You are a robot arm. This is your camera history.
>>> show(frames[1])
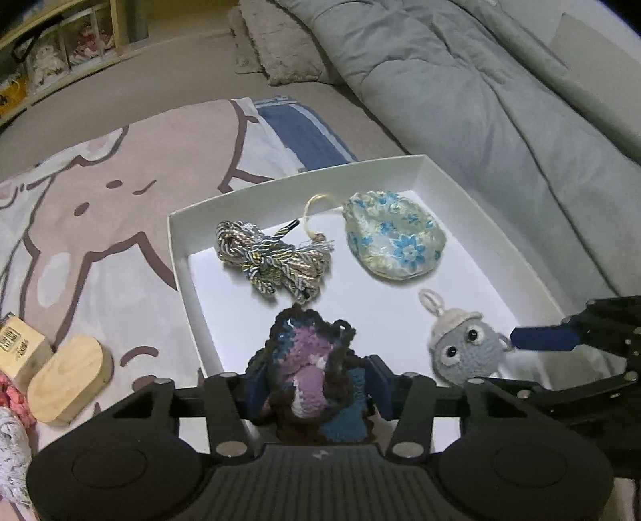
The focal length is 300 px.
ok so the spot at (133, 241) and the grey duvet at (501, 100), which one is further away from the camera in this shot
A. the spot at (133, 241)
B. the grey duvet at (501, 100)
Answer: B
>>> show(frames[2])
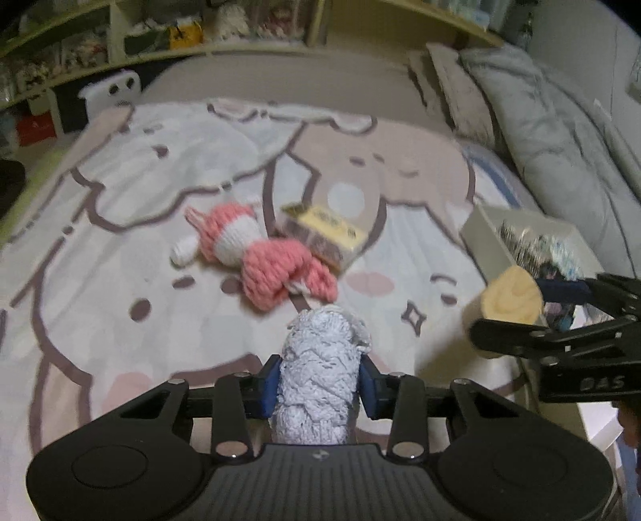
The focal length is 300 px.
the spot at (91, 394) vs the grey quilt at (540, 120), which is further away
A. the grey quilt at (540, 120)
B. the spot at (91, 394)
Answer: A
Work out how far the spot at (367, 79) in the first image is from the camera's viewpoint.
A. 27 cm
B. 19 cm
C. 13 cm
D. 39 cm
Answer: D
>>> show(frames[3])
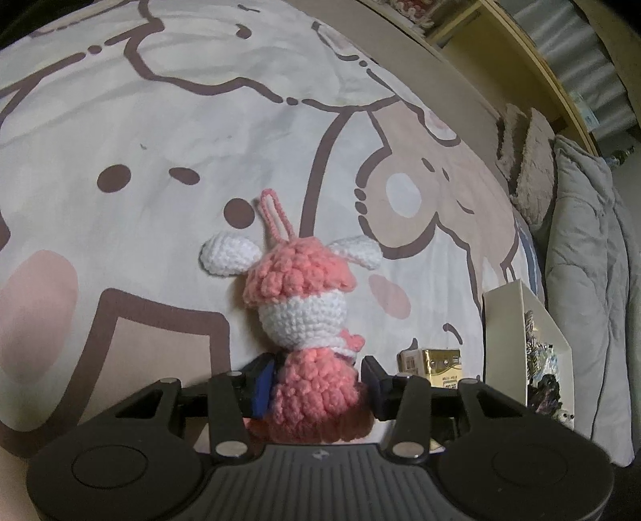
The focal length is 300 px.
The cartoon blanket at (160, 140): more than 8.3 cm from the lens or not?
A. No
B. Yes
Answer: B
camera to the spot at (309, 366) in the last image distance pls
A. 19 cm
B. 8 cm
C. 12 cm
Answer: C
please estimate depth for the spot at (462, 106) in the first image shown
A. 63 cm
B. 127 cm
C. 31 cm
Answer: C
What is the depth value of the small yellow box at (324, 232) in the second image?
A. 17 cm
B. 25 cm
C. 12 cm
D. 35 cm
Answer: B
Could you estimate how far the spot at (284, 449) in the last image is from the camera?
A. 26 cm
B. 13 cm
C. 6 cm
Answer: C
